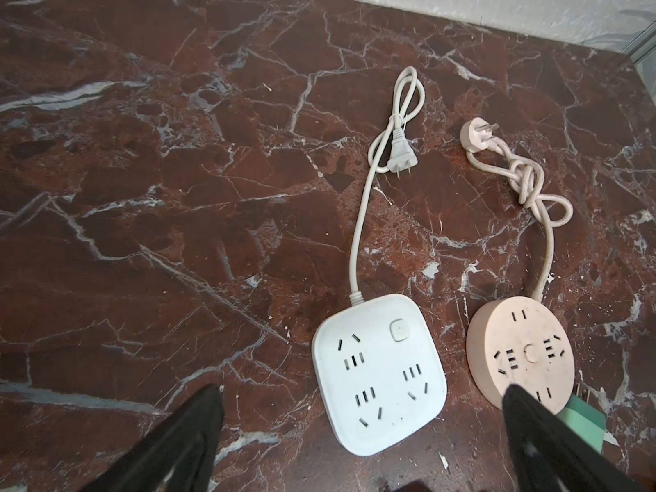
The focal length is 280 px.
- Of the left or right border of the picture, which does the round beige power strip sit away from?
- left
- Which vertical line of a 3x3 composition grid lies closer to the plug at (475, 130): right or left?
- right
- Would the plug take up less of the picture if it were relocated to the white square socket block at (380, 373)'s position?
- no
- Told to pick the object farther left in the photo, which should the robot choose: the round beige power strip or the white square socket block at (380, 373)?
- the white square socket block
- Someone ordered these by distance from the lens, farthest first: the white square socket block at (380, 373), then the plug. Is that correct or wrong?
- wrong
